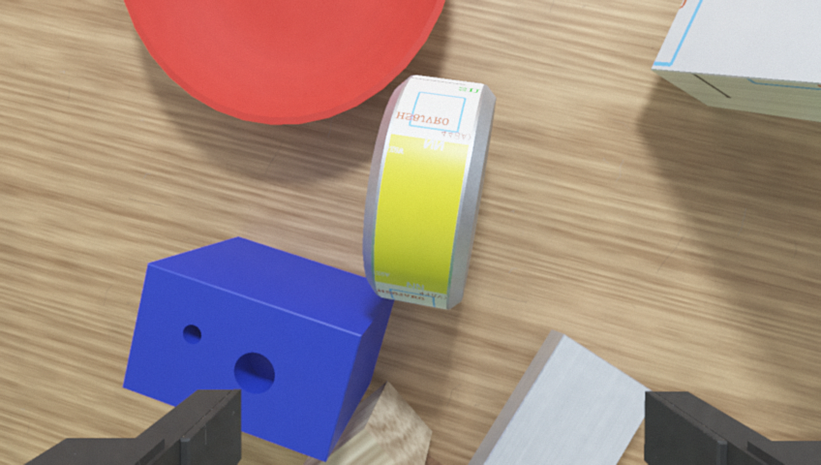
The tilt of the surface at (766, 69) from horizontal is 56°.
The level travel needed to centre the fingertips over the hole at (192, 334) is 97 mm.
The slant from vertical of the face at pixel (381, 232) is 73°.
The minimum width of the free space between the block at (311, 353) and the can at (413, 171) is 8 mm.
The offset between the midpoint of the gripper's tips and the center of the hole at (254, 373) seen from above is 73 mm.
